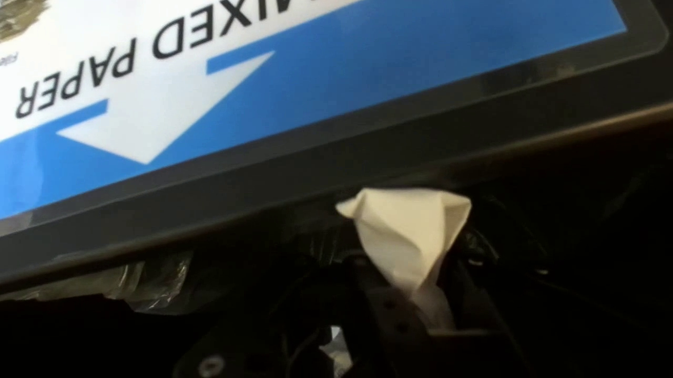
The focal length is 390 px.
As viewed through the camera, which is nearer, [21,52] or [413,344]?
[413,344]

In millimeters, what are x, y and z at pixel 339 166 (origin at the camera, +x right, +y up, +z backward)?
(1, 7, -108)

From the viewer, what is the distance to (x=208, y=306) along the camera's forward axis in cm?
37.7

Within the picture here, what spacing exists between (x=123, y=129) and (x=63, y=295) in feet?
0.577

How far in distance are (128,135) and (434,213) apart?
0.362ft

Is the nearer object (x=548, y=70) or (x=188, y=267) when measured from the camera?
(x=548, y=70)

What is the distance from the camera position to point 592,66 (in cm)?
9.3

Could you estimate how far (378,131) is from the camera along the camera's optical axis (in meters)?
0.107

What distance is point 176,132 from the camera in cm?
13.2

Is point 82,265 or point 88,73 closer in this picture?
point 82,265

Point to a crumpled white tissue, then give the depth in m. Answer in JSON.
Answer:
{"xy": [407, 225], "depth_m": 0.110}

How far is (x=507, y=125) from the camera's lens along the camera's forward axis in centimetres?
9.6

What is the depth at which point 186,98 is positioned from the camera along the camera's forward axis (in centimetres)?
13.5

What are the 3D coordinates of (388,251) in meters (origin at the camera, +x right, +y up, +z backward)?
(0.015, -0.018, -0.116)

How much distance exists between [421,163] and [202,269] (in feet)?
0.935

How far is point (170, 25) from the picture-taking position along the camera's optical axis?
5.92 inches

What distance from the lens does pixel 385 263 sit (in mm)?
117
